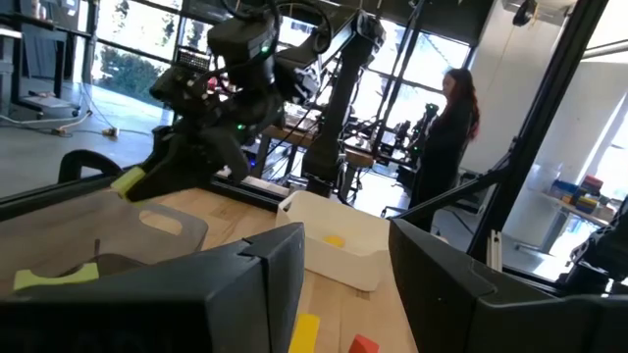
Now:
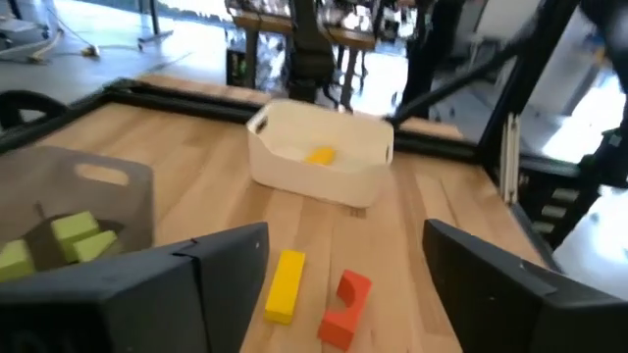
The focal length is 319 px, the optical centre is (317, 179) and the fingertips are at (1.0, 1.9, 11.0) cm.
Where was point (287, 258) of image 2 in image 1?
[303, 319]
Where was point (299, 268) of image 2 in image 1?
[315, 329]
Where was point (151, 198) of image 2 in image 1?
[200, 248]
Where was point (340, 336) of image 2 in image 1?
out of view
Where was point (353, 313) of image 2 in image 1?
out of view
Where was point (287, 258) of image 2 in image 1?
[304, 320]
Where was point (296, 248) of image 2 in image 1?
[312, 313]
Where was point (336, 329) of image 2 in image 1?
out of view
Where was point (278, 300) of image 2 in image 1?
[298, 351]
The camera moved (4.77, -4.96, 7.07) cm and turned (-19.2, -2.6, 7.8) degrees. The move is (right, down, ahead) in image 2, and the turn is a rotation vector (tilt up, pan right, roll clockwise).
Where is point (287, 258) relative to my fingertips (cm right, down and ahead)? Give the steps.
In image 1: (303, 319)
Lens distortion: small
With the camera's turn undone = (303, 319) rotated by (19.2, 2.6, -7.8) degrees = (329, 204)
Shift in y = 204 - 258 = -54 px
Pixels from centre = 204 - 179 = 25 px
Depth = (focal length * move down - pixels from centre * move ahead) / shift = (319 * (-4.96) - 25 * 7.07) / (-54) = (-1582.24 - 176.75) / (-54) = -1758.99 / (-54) = 32.6 cm
Right of the camera = (x - centre x) * depth / focal length = (287 - 317) * 32.6 / 319 = -3.1 cm
Down from the camera = (y - centre y) * depth / focal length = (258 - 179) * 32.6 / 319 = 8.1 cm
From the fingertips = (right, down, depth) - fingertips = (-3.1, 8.1, 32.6) - (1.0, 1.9, 11.0) = (-4.1, 6.2, 21.6) cm
Would closing now pinch that exact spot? no
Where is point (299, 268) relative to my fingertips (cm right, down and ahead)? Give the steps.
In image 1: (315, 329)
Lens distortion: small
With the camera's turn undone = (315, 329) rotated by (19.2, 2.6, -7.8) degrees = (341, 211)
Shift in y = 211 - 268 = -57 px
Pixels from centre = 211 - 179 = 32 px
Depth = (focal length * move down - pixels from centre * move ahead) / shift = (319 * (-4.96) - 32 * 7.07) / (-57) = (-1582.24 - 226.24) / (-57) = -1808.48 / (-57) = 31.7 cm
Right of the camera = (x - centre x) * depth / focal length = (299 - 317) * 31.7 / 319 = -1.8 cm
Down from the camera = (y - centre y) * depth / focal length = (268 - 179) * 31.7 / 319 = 8.8 cm
From the fingertips = (right, down, depth) - fingertips = (-1.8, 8.8, 31.7) - (1.0, 1.9, 11.0) = (-2.8, 6.9, 20.7) cm
Would closing now pinch that exact spot? no
